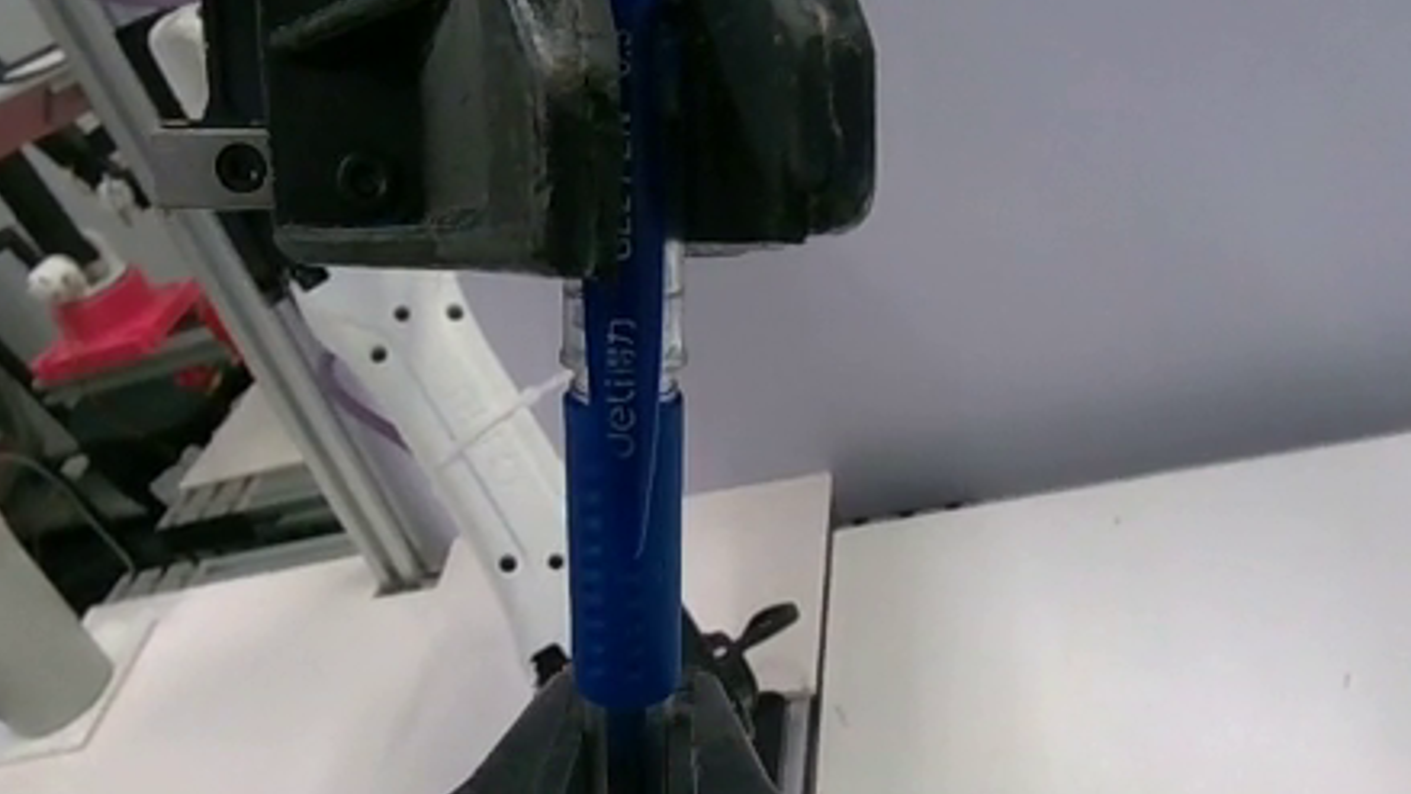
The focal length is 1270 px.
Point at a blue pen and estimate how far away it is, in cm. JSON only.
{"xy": [625, 345], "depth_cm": 10.3}
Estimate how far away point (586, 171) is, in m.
0.083
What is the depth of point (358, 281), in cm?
50.2
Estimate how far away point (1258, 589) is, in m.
0.625
